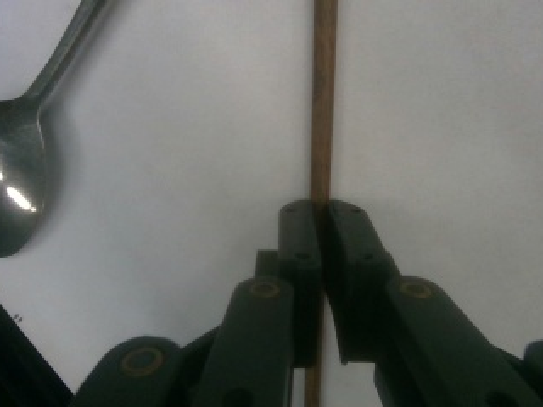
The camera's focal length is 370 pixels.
**Question:** Where along the depth axis is the spot at pixel column 404, row 256, counting from the camera in mm? Digits only.
**Answer:** 107

**Question:** Where along the depth axis is the brown wooden chopstick at column 321, row 102, counting from the camera in mm? Digits only.
**Answer:** 102

**Question:** Where along the depth axis is the white tabletop at column 506, row 111, counting from the camera in mm? Digits only.
**Answer:** 98

**Question:** Where along the depth axis is the spot at pixel column 494, row 58, counting from the camera in mm? Digits only.
**Answer:** 97

**Question:** Where along the depth axis is the spot at pixel column 153, row 204, counting from the camera in mm? Digits only.
**Answer:** 114

**Question:** Where along the depth axis is the spot at pixel column 487, row 143, counting from the camera in mm? Digits only.
**Answer:** 100

**Question:** What is the distance between the brown wooden chopstick at column 321, row 102 and the white tabletop at column 506, row 111, measured point to point in mm? Digits only.
**Answer:** 51

